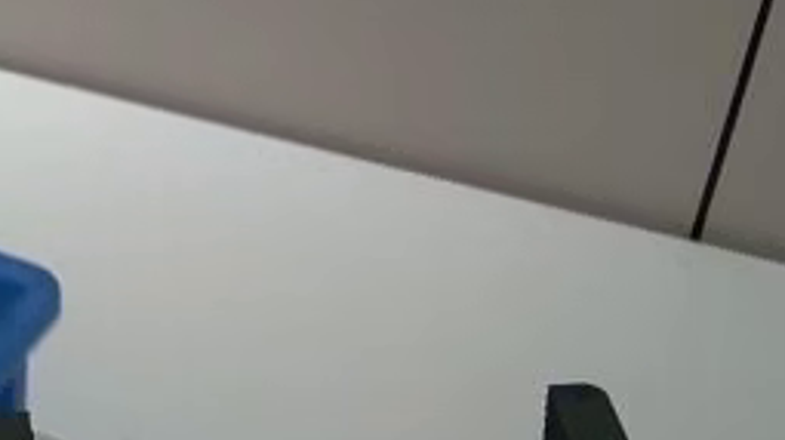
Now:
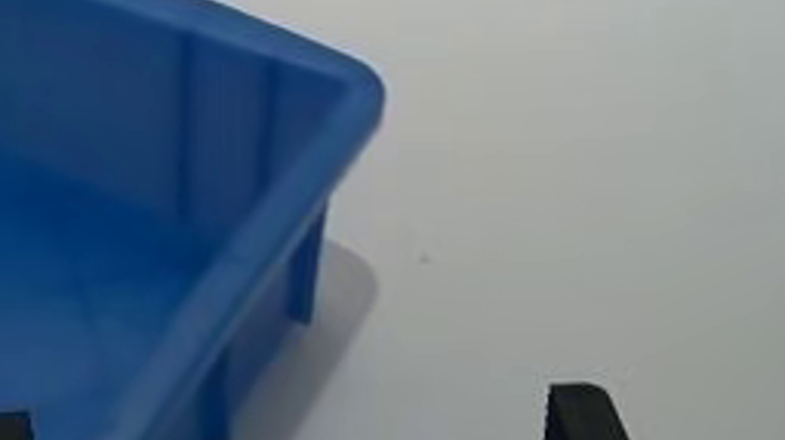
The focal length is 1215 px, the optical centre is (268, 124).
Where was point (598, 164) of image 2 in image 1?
[279, 350]
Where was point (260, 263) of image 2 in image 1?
out of view
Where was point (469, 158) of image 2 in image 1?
[166, 354]
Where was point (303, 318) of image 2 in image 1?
out of view
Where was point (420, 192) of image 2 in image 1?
[122, 386]
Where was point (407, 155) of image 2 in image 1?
[112, 355]
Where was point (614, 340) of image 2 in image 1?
out of view
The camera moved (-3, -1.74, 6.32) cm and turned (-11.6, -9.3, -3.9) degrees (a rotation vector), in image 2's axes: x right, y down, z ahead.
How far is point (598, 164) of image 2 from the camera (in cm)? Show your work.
In image 1: (279, 350)
Lens distortion: small
Without the rotation = (279, 350) rotated by (11.6, 9.3, 3.9) degrees = (470, 109)
Parallax in x = 470 - 598 = -128 px
Pixels from centre = 470 - 268 = 202 px
Depth = (focal length * move right - pixels from centre * move ahead) / parallax = (1215 * (-3) - 202 * 6.32) / (-128) = (-3645 - 1276.64) / (-128) = -4921.64 / (-128) = 38.5 cm
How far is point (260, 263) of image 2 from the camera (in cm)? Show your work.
In image 1: out of view, so can't triangulate
Depth by eye ≈ 23.9 cm
